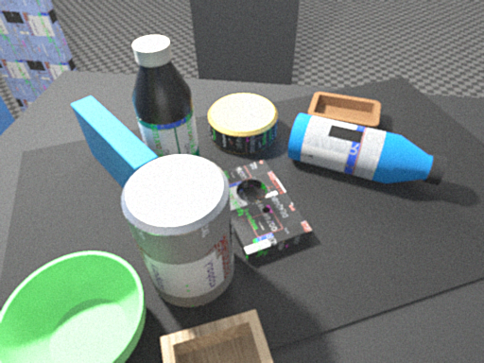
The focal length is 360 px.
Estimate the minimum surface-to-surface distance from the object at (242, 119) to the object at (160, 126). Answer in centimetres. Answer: 3.6cm
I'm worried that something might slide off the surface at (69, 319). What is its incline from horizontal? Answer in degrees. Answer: 0 deg
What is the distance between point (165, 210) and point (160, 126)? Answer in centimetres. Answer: 11.7cm
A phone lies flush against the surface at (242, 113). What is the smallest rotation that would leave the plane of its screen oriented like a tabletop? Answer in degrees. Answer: 0 deg
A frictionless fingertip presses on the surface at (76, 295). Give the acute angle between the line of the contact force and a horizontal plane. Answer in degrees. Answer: 47 deg
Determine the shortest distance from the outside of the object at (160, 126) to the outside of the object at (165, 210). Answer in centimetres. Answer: 5.9cm
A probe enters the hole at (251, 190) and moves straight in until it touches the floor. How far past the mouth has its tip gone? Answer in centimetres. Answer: 1.1cm
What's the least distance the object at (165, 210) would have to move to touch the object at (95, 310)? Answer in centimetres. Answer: 0.9cm
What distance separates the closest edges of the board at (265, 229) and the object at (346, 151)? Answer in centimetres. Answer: 2.6cm
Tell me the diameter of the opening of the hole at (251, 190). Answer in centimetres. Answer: 3.3cm
